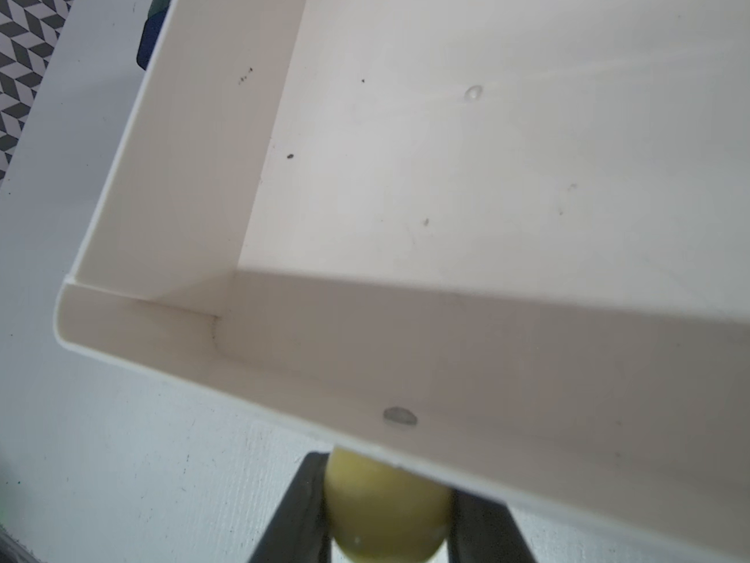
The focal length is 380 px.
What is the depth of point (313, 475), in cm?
8.1
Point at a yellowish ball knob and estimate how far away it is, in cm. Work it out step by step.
Location: (389, 511)
Edges: (325, 499), (442, 540)
Apparent span = sqrt((442 - 325)**2 + (540 - 499)**2) = 124 px
Real span ~ 2.5 cm
Distance = focal length * real span / apparent span = 380 * 2.5 / 124 = 7.7 cm
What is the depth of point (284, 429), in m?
0.223
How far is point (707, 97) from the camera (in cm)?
9.8
